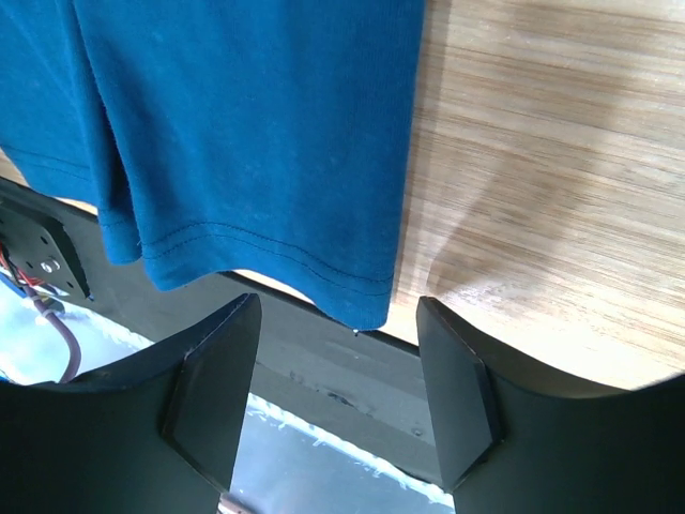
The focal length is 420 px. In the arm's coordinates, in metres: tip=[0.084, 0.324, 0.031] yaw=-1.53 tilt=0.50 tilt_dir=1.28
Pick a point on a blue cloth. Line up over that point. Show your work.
Blue cloth: pixel (231, 133)
Where the gripper would land: (350, 287)
Offset right in the picture ≈ -0.047 m
Offset up in the picture ≈ 0.050 m
Picture right, in the arm's axes = (cos(yaw), sin(yaw)) = (cos(-1.53), sin(-1.53)) = (0.041, -0.999)
Picture up, in the arm's axes = (-sin(yaw), cos(yaw)) = (0.999, 0.041)
Move = offset right · picture right + offset up · picture up = -0.047 · (0.041, -0.999) + 0.050 · (0.999, 0.041) = (0.048, 0.049) m
New position = tip + move = (0.084, 0.324) + (0.048, 0.049) = (0.132, 0.373) m
Length of the move = √(0.048² + 0.049²) = 0.069 m
Lined up already (within 0.02 m)? 0.069 ≥ 0.02, so no
